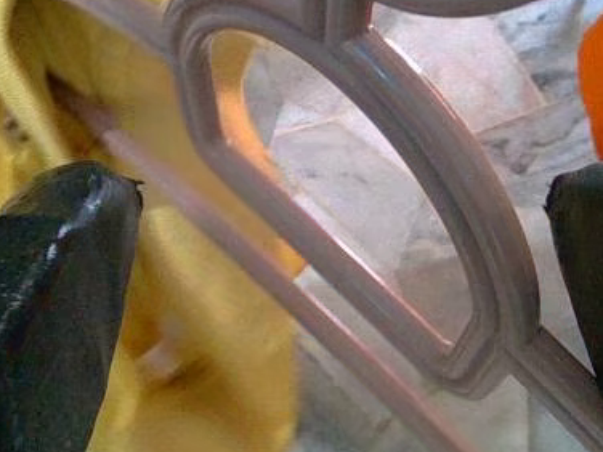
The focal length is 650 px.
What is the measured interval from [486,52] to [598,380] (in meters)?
1.034

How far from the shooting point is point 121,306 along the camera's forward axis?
93 mm

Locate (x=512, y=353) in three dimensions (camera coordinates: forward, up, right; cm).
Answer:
(9.7, -1.9, 3.2)

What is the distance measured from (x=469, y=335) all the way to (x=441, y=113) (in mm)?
39

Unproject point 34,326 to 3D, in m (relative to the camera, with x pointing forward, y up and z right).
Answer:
(0.064, -0.009, -0.025)

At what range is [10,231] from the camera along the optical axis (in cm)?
7.2

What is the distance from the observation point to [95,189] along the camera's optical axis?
0.274 ft

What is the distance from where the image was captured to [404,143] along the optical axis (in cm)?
8.6

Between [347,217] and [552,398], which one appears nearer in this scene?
[552,398]

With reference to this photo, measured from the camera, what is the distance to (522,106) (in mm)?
996

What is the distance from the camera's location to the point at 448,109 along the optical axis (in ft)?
0.277

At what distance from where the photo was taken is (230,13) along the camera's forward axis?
0.098m

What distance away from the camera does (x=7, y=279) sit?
66 millimetres

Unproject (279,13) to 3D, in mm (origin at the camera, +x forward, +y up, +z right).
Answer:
(88, 29, -3)

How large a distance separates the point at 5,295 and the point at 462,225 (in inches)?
2.24

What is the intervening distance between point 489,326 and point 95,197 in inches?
2.34

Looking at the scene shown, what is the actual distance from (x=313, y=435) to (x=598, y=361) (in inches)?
30.28

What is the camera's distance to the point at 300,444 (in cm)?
80.9
